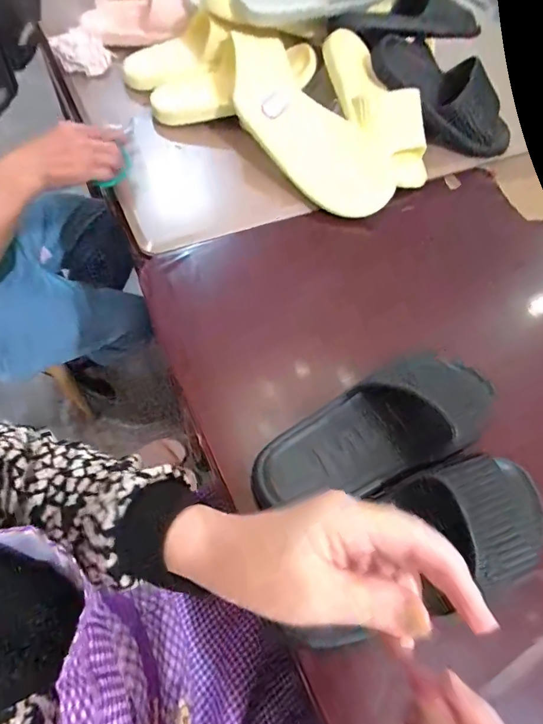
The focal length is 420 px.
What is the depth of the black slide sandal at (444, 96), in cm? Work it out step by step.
Edges: (390, 33), (489, 158)
True span ≈ 25.8 cm
Span in pixels = √((489 - 390)² + (158 - 33)²) = 159 px
Distance = focal length × true span / span in pixels = 420 × 25.8 / 159 = 68.2 cm
